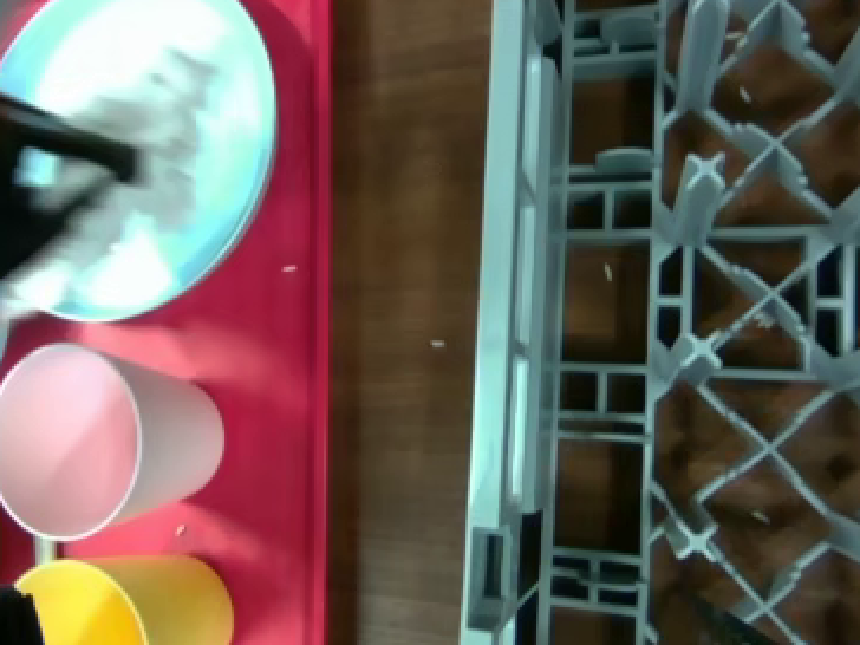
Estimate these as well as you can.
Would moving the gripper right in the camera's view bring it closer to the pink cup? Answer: No.
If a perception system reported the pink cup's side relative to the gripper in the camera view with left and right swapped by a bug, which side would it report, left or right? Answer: Right.
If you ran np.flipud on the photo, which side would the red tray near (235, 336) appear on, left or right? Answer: Left.
